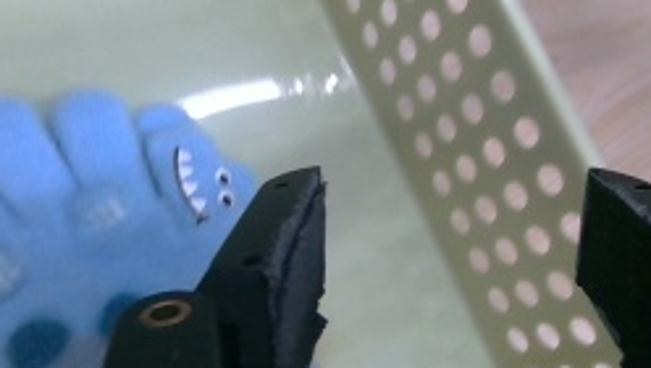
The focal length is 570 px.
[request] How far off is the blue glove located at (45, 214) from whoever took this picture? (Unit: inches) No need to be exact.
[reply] That's 6 in.
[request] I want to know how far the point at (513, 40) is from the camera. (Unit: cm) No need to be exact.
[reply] It's roughly 15 cm from the lens.
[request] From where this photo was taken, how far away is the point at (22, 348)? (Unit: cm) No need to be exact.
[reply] Its depth is about 15 cm.
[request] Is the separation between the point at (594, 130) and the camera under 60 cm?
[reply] yes
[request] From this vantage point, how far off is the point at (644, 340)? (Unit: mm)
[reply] It's 75 mm away.
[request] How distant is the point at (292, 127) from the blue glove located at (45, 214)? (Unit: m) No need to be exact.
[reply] They're about 0.09 m apart.
